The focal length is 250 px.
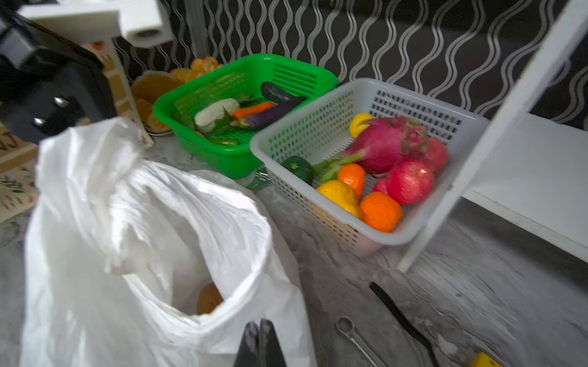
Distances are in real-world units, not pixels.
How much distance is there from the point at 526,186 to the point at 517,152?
56 mm

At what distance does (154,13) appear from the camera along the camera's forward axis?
0.547ft

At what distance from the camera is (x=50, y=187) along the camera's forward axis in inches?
4.58

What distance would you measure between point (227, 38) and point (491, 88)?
663 millimetres

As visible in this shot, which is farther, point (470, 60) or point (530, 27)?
point (470, 60)

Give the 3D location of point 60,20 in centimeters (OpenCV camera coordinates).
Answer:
(-16.0, -10.5, 15.5)

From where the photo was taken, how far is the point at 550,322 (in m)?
0.36

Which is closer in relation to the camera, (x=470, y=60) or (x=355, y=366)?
(x=355, y=366)

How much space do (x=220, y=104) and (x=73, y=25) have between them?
1.408 ft

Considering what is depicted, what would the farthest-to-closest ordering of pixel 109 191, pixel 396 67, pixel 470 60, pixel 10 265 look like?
pixel 396 67
pixel 470 60
pixel 10 265
pixel 109 191

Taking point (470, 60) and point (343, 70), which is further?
point (343, 70)

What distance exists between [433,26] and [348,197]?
339mm

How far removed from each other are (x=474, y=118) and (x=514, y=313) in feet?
0.95

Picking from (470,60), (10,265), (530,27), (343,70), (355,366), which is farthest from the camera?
(343,70)

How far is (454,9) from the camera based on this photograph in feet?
1.51

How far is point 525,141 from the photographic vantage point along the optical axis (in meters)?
0.34

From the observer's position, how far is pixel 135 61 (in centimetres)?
67.5

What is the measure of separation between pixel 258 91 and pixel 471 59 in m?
0.47

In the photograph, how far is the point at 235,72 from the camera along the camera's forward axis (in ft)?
2.12

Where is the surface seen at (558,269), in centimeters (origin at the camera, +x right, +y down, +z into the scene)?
(36.8, 11.6, 41.2)

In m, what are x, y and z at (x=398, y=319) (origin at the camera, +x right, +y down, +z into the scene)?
(0.128, 0.162, 0.336)

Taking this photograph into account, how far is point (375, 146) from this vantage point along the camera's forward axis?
418mm

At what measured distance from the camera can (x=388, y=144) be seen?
0.41 metres
